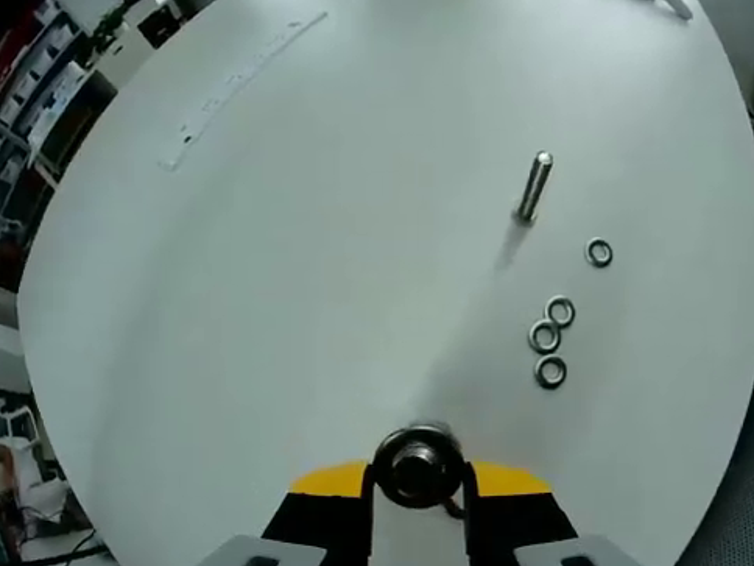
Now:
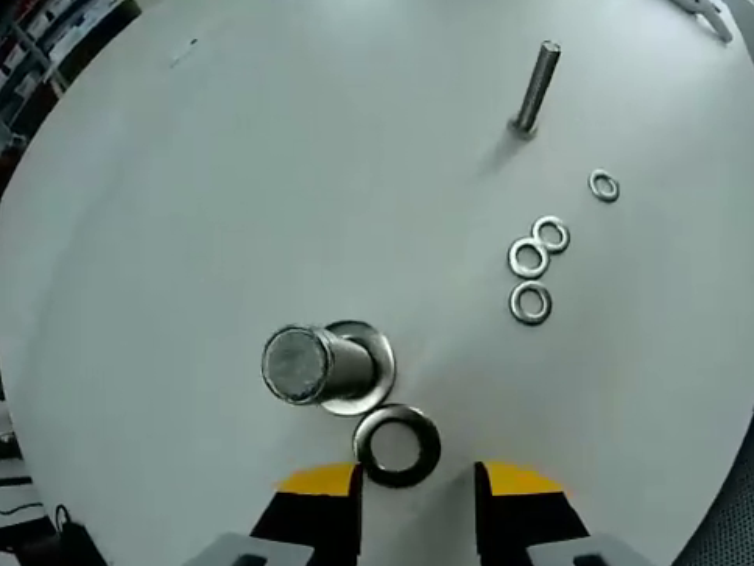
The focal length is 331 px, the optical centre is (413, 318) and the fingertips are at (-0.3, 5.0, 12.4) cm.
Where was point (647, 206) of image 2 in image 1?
[638, 259]
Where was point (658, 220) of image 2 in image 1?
[648, 269]
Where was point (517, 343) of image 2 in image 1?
[544, 403]
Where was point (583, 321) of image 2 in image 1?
[594, 375]
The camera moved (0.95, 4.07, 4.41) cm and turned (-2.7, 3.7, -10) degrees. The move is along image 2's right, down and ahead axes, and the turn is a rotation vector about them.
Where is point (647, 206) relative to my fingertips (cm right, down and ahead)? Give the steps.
Match in image 1: (638, 259)
Lens distortion: too large to triangulate
Depth by eye ~ 14.6 cm
Right of the camera ~ 13.3 cm
Down from the camera ~ -6.4 cm
From the fingertips = (right, down, depth) - fingertips = (13.3, -6.4, 14.6) - (-0.3, 5.0, 12.4) = (13.6, -11.4, 2.2) cm
Between the fingers? no
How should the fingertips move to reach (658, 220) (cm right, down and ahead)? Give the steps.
Match in image 1: (648, 269)
Lens distortion: too large to triangulate
Depth by eye ~ 14.4 cm
Right of the camera ~ 13.9 cm
Down from the camera ~ -5.6 cm
From the fingertips = (right, down, depth) - fingertips = (13.9, -5.6, 14.4) - (-0.3, 5.0, 12.4) = (14.2, -10.6, 2.0) cm
Between the fingers? no
